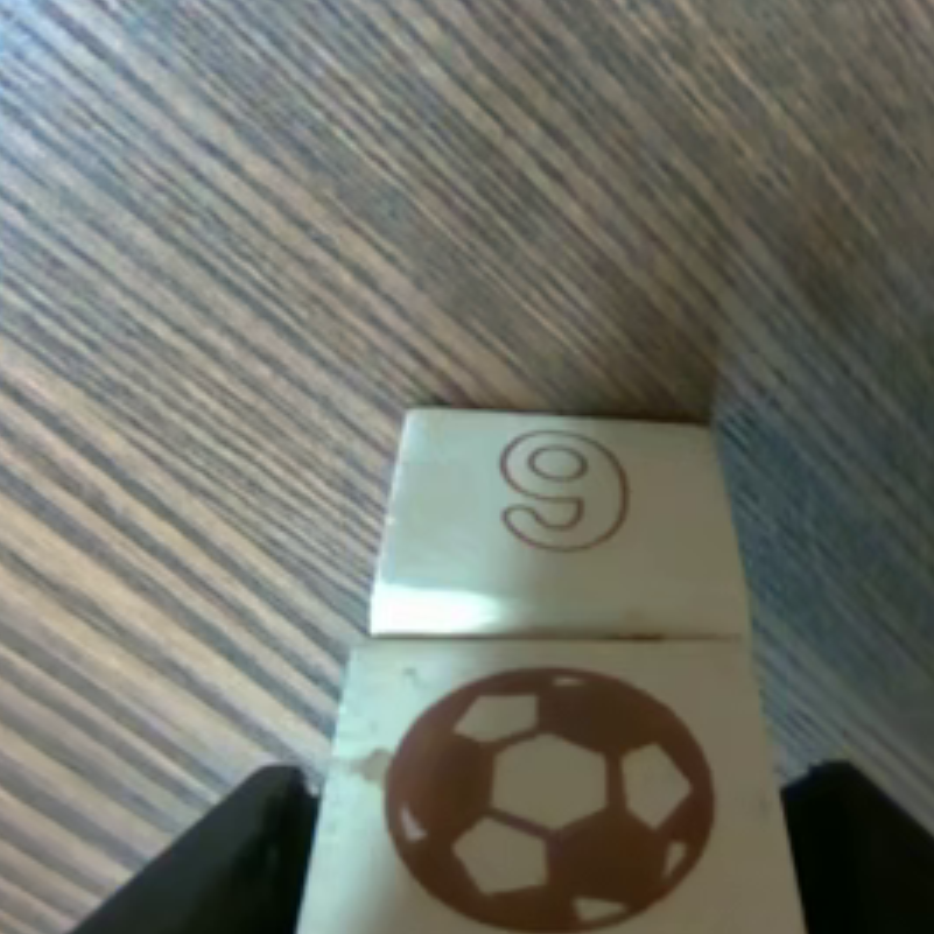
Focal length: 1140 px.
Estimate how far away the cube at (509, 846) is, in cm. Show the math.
Physical span ≈ 2.9 cm
Edge pixels: (316, 846), (785, 846)
Apparent span = 785 - 316 = 469 px
Depth = focal length * physical span / apparent span = 1140 * 2.9 / 469 = 7.0 cm
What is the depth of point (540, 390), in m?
0.112
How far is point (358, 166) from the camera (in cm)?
9.9
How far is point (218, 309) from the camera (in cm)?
10.7
